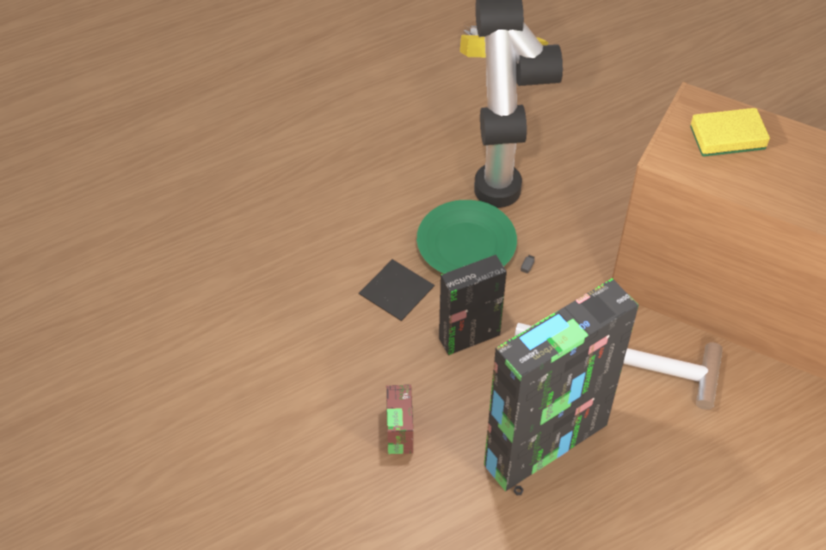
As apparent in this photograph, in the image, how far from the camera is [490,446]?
1716mm

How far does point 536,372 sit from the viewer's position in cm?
151.5

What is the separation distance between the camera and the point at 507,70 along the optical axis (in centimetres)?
191.8

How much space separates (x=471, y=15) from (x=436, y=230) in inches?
22.30

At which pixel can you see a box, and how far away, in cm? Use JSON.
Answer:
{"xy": [471, 304], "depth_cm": 181.0}

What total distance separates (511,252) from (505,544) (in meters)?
0.518

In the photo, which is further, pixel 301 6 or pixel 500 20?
pixel 301 6

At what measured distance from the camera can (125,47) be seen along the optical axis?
7.638 feet

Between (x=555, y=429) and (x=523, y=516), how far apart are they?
14.3 centimetres

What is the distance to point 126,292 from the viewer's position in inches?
77.72

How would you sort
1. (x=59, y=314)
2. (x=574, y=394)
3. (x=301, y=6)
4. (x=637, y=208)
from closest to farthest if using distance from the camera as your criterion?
(x=574, y=394)
(x=637, y=208)
(x=59, y=314)
(x=301, y=6)

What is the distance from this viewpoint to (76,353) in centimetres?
190.2

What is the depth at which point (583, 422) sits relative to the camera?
1749mm

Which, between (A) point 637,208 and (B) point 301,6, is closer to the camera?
(A) point 637,208

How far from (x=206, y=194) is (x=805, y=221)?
1.021 meters

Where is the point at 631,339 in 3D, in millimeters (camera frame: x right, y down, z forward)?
(354, 105, 1916)

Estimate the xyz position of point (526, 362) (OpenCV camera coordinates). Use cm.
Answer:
(14.4, 11.1, 150.9)

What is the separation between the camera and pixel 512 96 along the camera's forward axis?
1.936m
